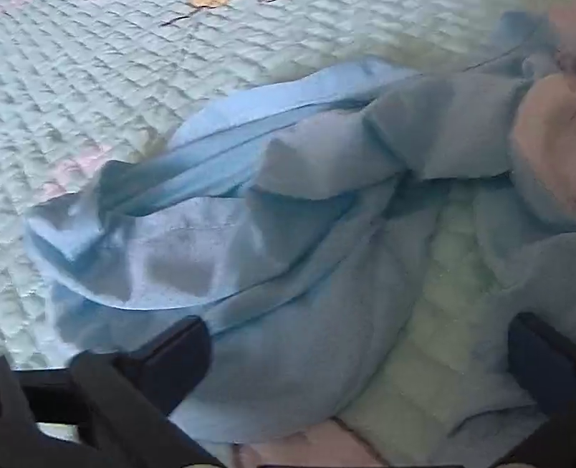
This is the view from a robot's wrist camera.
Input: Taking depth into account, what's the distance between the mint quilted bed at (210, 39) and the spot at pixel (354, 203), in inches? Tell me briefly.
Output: About 8.7in.
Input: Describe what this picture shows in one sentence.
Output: Dark gripper fingers at the bottom of the view are near crumpled light blue cloth lying on a pale green quilted surface.
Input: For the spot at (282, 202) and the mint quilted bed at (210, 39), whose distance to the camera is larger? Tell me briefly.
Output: The mint quilted bed, I'd say.
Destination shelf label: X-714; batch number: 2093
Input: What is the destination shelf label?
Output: X-714
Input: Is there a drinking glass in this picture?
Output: No, there is no drinking glass in view.
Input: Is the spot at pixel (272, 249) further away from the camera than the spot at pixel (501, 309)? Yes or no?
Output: Yes
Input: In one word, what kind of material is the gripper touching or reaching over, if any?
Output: Fabric
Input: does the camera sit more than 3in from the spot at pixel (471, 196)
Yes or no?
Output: Yes
